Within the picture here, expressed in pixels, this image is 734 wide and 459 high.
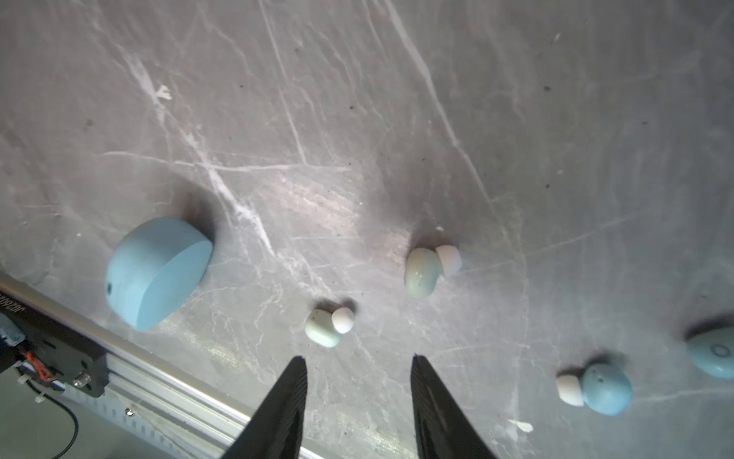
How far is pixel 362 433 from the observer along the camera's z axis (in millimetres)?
186

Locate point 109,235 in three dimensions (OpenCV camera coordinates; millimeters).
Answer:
(-158, 8, 163)

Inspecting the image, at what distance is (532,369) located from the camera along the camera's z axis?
13.1 cm

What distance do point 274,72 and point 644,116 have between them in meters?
0.13

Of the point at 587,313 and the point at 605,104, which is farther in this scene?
the point at 587,313

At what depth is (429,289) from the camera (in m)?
0.12

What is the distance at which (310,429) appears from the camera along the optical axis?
20.0cm

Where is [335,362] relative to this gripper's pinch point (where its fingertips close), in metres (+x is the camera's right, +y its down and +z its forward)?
(-0.014, 0.032, 0.068)

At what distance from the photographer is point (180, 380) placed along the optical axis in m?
0.22

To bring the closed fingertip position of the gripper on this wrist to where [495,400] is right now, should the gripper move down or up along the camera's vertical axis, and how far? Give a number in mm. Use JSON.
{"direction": "down", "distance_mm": 44}

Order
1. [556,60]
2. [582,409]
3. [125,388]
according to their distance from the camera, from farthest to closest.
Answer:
[125,388] → [582,409] → [556,60]

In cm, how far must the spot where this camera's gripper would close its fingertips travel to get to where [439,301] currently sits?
5.5

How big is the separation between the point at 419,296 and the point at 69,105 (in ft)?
0.64

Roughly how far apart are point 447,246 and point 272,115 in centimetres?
9.2

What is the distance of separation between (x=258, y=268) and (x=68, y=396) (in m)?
0.33

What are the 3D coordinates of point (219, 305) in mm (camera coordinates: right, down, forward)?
(-90, 51, 166)

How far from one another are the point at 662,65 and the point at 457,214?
71mm

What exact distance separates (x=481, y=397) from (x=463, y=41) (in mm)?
165

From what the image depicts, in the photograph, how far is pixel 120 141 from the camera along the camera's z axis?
5.23 inches

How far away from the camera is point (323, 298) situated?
0.472ft

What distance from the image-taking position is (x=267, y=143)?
0.12 metres

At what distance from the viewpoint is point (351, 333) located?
15.0cm

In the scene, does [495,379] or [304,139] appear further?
[495,379]

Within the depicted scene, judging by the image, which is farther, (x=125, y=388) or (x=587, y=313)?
(x=125, y=388)

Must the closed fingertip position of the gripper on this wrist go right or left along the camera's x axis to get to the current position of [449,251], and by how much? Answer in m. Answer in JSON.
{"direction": "right", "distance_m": 0.041}

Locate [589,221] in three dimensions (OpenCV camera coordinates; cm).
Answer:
(8.8, 0.0, 9.8)

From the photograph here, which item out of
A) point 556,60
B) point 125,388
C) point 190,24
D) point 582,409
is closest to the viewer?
point 556,60
